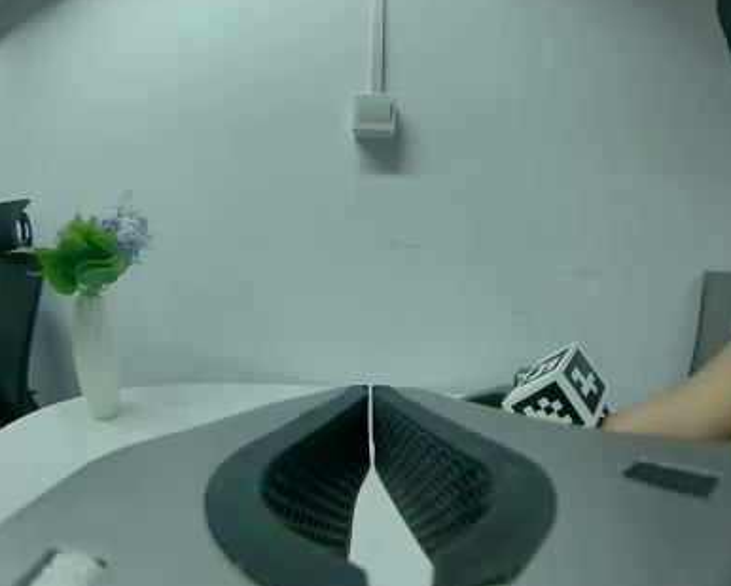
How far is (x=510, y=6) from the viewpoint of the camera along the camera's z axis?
46.6 cm

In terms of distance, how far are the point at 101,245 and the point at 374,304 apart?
503mm

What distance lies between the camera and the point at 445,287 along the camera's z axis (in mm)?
593

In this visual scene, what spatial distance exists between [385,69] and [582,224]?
0.578m

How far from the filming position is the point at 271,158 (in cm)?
56.7

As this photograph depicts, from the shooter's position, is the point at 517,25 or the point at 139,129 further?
the point at 139,129

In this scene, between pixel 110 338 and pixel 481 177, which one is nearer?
pixel 110 338

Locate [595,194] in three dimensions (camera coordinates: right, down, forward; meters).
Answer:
(0.545, -0.214, 0.540)

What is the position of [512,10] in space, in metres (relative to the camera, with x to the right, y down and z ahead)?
(0.385, -0.703, 0.468)

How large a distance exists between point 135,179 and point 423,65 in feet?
2.569

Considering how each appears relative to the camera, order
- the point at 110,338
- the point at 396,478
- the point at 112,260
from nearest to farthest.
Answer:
the point at 396,478 < the point at 112,260 < the point at 110,338

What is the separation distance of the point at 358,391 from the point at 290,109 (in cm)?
64.7

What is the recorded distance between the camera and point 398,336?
0.615m

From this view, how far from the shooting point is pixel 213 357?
2.132ft

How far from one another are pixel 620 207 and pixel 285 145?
814 mm

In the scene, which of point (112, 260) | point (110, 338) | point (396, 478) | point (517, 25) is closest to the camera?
point (396, 478)

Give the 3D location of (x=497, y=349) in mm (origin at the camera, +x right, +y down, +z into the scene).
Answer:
(291, 132, 609)

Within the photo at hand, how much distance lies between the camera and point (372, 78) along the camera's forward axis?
0.521 m

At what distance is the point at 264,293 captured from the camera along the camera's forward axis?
2.022ft

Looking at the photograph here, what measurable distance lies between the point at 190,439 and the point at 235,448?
0.016m

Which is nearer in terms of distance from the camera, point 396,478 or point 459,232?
point 396,478

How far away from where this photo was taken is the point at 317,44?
0.515 meters

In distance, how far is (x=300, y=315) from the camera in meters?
0.620
